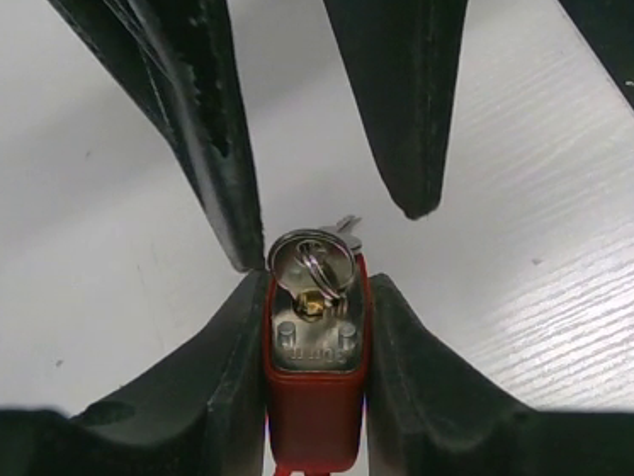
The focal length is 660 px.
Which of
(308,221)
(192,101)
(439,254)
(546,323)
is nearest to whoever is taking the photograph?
(192,101)

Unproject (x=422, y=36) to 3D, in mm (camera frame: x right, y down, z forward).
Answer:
(17, -32, 103)

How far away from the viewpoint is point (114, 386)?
0.32 meters

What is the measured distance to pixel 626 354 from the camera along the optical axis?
254 mm

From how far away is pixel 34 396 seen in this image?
0.33m

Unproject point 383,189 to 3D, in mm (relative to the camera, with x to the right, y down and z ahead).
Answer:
(30, -22, 302)

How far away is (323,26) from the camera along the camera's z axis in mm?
334

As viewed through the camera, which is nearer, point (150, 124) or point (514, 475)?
point (514, 475)

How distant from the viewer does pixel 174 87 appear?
9.4cm

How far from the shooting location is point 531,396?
0.856 ft

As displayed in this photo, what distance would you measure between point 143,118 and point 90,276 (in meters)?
0.09

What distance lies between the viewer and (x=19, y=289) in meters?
0.35

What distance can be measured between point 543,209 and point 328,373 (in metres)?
0.20

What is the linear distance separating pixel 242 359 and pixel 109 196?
0.888ft

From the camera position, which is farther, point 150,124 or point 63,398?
point 150,124

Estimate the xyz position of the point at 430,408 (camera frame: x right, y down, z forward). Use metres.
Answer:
(0.013, 0.020, 0.077)

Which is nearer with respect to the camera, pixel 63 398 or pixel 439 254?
pixel 439 254

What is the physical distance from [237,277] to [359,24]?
20.5 centimetres

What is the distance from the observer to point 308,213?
1.016 ft

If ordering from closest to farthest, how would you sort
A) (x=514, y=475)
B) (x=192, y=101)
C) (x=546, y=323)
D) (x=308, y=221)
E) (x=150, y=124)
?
(x=514, y=475) < (x=192, y=101) < (x=546, y=323) < (x=308, y=221) < (x=150, y=124)

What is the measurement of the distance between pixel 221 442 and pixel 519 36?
0.27 metres

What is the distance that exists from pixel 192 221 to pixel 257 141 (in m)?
0.05

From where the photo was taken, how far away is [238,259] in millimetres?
112
